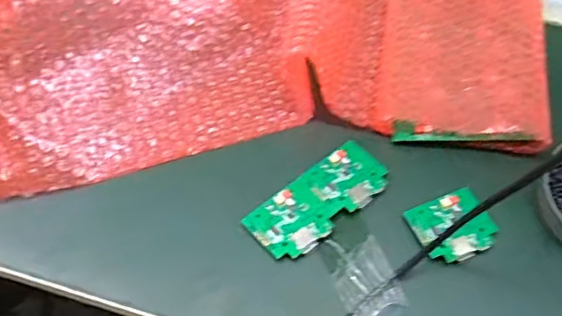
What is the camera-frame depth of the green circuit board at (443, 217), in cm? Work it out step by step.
Edges: (421, 244), (488, 212)
True span across the line of sight ≈ 5.7 cm
Span in the image = sqrt((488 - 421)^2 + (244 - 212)^2) = 74 px
Focal length ≈ 530 px
Distance = focal length * true span / span in the image = 530 * 5.7 / 74 = 40.8 cm
